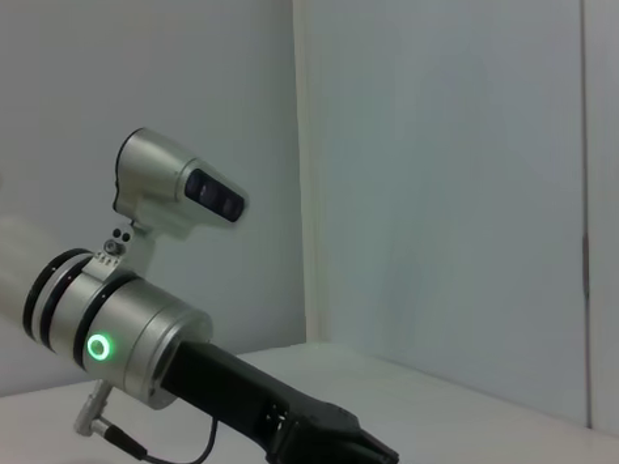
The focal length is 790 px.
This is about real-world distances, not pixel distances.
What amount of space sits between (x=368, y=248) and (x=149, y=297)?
1.550 feet

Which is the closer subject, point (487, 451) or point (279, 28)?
point (487, 451)

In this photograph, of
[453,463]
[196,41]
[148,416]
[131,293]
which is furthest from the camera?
[196,41]

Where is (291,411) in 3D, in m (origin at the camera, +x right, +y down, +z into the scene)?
(-0.008, 0.083, 0.365)

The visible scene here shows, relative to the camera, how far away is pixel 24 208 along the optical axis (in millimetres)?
768

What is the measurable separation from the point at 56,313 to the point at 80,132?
433mm

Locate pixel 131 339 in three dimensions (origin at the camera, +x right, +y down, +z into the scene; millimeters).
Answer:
(-86, 52, 384)

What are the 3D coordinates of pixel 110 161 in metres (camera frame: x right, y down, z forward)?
(-0.203, -0.072, 0.809)

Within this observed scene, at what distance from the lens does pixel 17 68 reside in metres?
0.749

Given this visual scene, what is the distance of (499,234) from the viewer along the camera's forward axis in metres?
0.676

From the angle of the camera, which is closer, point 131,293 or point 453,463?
point 131,293

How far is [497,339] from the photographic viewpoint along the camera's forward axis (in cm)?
69.6

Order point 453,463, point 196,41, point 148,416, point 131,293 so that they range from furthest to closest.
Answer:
point 196,41, point 148,416, point 453,463, point 131,293

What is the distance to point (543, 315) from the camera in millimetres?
645

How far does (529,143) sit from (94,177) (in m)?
0.425

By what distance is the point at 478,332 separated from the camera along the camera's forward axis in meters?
0.717

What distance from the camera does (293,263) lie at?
0.945 meters

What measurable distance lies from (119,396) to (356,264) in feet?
0.938

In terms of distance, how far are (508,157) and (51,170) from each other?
433mm

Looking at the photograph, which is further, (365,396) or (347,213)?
(347,213)

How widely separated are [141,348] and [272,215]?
0.546 metres

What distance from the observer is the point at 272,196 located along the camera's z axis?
918 millimetres

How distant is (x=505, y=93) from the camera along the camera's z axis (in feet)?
2.130
